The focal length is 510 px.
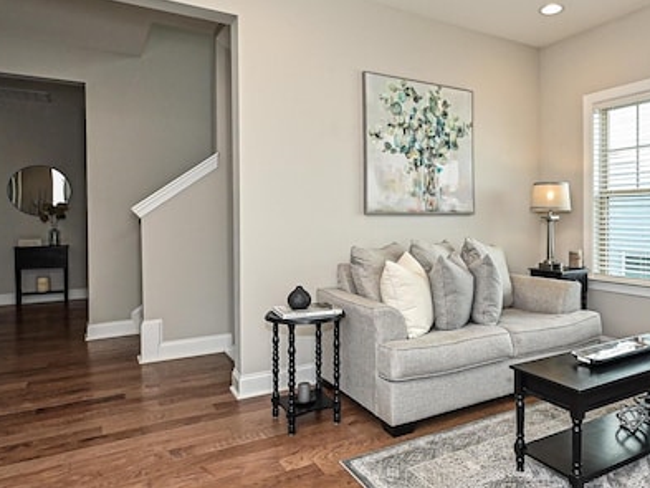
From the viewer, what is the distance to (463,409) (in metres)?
3.07

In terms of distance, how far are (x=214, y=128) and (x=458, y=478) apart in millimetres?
4361

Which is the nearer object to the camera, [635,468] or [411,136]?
[635,468]

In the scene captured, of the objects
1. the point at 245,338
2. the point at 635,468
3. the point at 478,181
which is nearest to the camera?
the point at 635,468

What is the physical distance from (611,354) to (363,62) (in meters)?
2.70

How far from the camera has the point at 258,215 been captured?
356 centimetres

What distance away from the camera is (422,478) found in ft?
7.56

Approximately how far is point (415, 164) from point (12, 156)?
636cm

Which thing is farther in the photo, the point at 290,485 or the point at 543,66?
the point at 543,66

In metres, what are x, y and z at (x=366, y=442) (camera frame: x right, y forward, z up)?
(0.24, 2.74, -1.06)

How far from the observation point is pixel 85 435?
10.1 ft

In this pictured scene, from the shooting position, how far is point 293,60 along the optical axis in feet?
11.8

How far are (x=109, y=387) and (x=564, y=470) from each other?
3104 millimetres

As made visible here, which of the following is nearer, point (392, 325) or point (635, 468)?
point (635, 468)

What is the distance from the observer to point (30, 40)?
5147 mm

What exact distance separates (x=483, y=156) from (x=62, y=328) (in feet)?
15.9

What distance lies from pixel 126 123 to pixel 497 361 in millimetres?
4372

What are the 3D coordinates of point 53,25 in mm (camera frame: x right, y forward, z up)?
(-2257, 4663, 1871)

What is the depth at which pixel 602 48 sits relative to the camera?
13.0 feet

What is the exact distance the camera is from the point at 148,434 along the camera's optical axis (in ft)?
9.99

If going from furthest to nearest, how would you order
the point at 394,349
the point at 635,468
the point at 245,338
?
1. the point at 245,338
2. the point at 394,349
3. the point at 635,468

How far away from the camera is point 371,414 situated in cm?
311

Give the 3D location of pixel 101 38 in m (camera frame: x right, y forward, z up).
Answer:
(-1.98, 4.91, 1.87)
